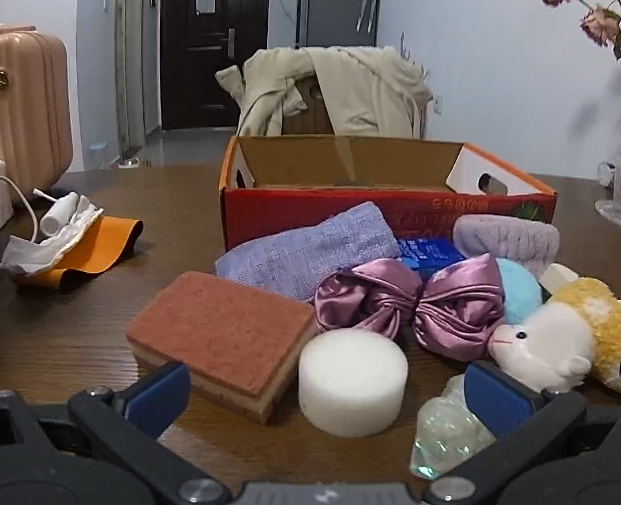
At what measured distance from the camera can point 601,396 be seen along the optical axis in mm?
228

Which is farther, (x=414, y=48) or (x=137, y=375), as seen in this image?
(x=414, y=48)

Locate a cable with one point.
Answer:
(32,214)

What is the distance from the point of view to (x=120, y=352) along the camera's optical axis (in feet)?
0.867

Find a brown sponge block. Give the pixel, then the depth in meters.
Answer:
(222,336), 0.233 meters

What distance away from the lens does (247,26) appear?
413.0 centimetres

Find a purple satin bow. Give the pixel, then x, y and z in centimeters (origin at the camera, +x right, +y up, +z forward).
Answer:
(406, 300), at (6.1, -3.0, 26.8)

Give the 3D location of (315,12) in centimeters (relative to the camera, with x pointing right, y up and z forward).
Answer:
(1.9, 167.1, 267.9)

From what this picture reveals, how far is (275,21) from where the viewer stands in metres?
4.133

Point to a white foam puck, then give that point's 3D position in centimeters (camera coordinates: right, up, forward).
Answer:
[352,383], at (2.1, -6.5, 20.9)

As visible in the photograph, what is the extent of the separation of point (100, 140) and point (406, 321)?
308.0 centimetres

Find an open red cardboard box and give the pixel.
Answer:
(388, 215)

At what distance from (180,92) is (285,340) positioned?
470.3 centimetres

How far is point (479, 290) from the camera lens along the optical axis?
249mm

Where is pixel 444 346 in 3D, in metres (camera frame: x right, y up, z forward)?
(0.081, -0.057, 0.249)

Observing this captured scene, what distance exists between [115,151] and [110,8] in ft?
3.757

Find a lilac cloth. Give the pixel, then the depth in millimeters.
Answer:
(303, 251), 307 millimeters

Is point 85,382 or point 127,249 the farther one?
point 127,249

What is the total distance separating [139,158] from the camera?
3.431 metres

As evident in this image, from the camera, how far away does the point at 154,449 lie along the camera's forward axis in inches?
2.77

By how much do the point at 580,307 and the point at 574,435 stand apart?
19.5 centimetres

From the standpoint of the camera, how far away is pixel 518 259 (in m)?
0.340

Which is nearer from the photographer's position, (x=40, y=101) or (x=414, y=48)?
(x=40, y=101)
